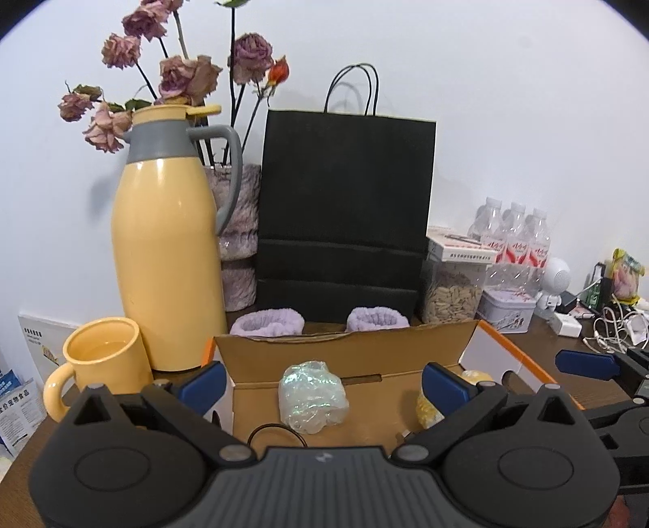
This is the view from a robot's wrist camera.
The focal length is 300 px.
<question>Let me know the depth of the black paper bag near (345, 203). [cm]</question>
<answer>Roughly 42.8 cm.</answer>
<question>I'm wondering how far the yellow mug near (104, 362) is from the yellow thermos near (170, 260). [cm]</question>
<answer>Estimated: 12.9 cm.</answer>
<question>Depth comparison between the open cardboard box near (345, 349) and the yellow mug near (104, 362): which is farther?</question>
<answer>Probably the open cardboard box.</answer>
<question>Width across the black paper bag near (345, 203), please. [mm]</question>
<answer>Looks like 252 mm.</answer>
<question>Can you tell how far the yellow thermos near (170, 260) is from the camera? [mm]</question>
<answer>I'd estimate 292 mm.</answer>
